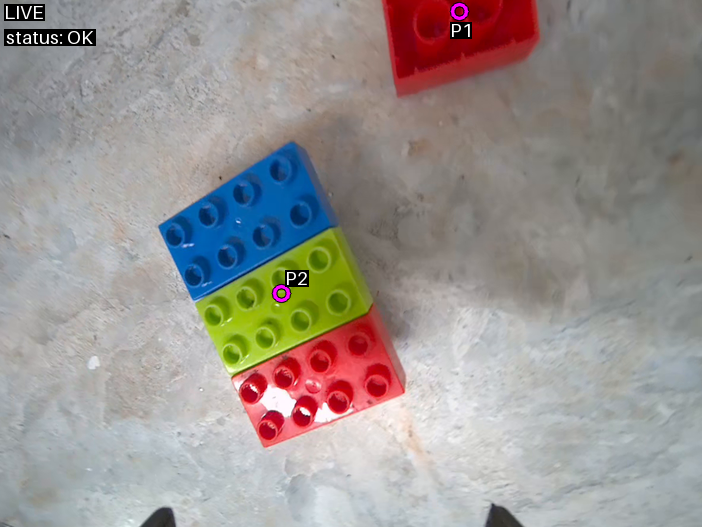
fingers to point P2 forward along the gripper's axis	3.0 inches
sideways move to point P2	0.7 inches left
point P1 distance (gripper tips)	6.2 inches
